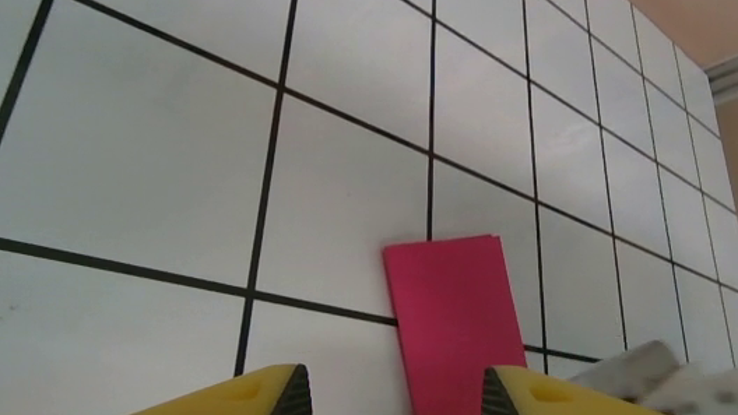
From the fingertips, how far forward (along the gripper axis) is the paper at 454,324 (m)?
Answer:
approx. 0.164 meters
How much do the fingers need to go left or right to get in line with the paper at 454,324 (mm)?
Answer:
right by 33 millimeters
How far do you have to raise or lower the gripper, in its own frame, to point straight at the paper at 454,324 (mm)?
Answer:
down by 124 millimeters
